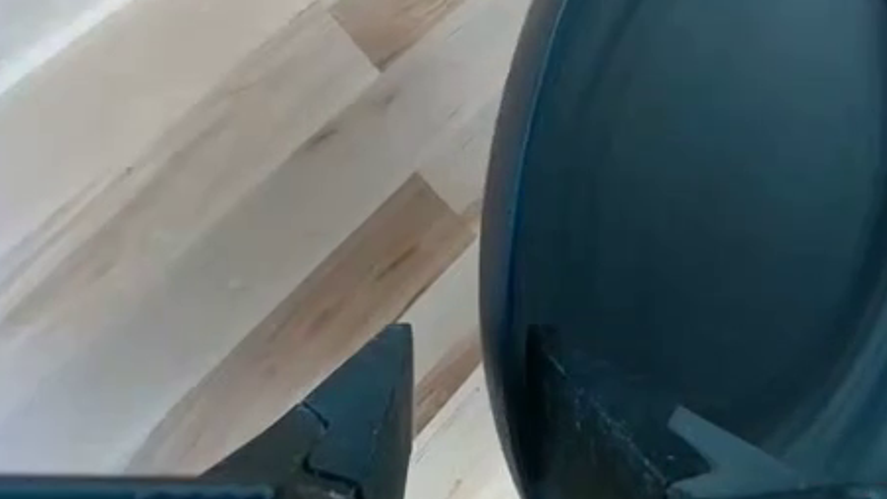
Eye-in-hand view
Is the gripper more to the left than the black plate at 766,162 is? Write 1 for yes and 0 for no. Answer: 1
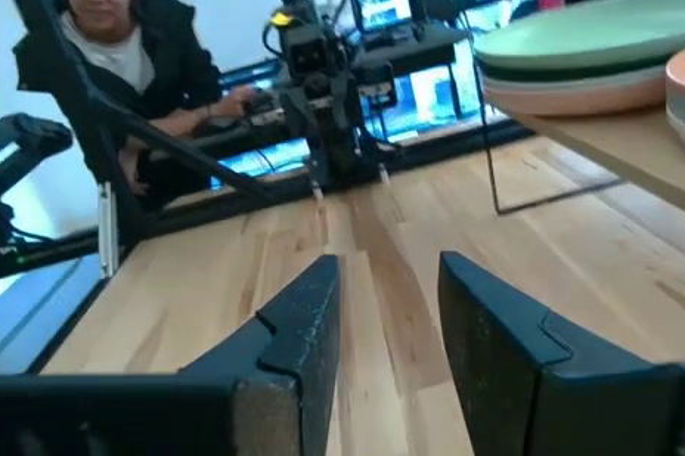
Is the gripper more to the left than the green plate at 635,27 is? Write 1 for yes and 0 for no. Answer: 1
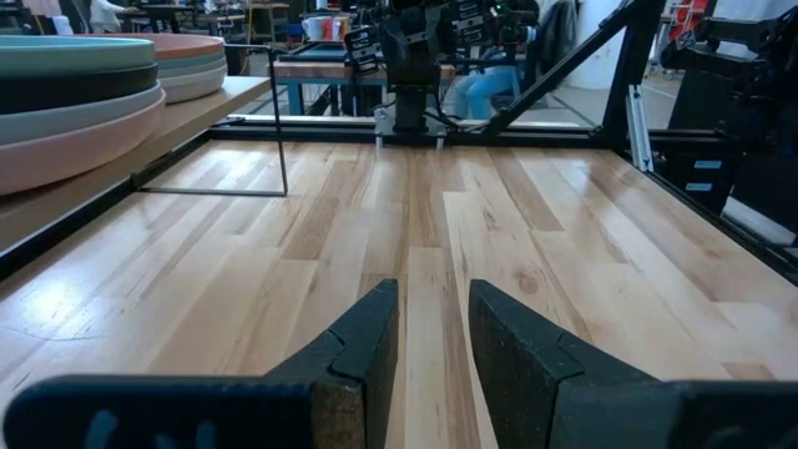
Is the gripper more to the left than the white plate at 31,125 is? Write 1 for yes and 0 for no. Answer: 0
